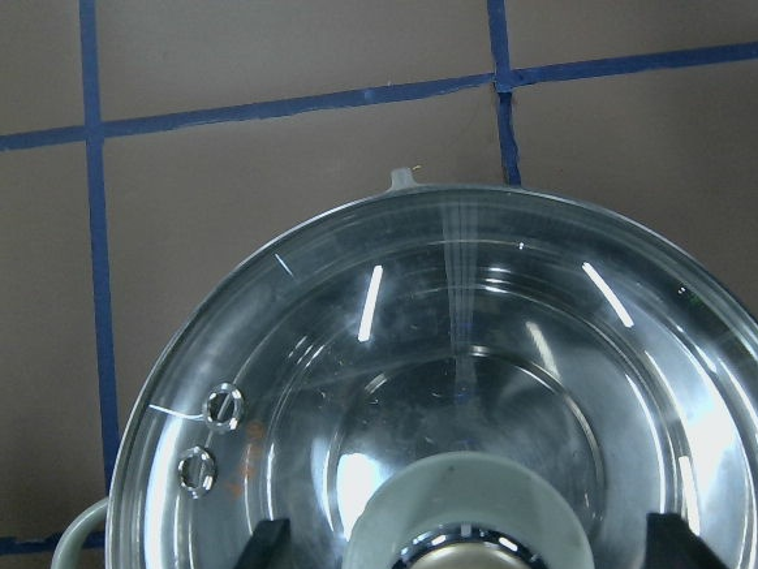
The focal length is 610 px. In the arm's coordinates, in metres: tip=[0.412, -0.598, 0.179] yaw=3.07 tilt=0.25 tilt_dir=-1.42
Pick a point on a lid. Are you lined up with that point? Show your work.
Lid: at (519, 326)
Spot straight below the gripper: (464, 530)
Error right in the picture ≈ 0.027 m
Error up in the picture ≈ 0.065 m
Picture right, in the arm's axes = (cos(yaw), sin(yaw)) = (cos(3.07), sin(3.07)) = (-0.997, 0.072)
Picture up, in the arm's axes = (-sin(yaw), cos(yaw)) = (-0.072, -0.997)
Move = error right × picture right + error up × picture up = 0.027 × (-0.997, 0.072) + 0.065 × (-0.072, -0.997) = (-0.032, -0.063) m
Target = tip + move = (0.412, -0.598) + (-0.032, -0.063) = (0.380, -0.661) m
Distance to move = √((-0.032)² + (-0.063)²) = 0.071 m
Lined up (within 0.02 m)? 0.071 ≥ 0.02, so no
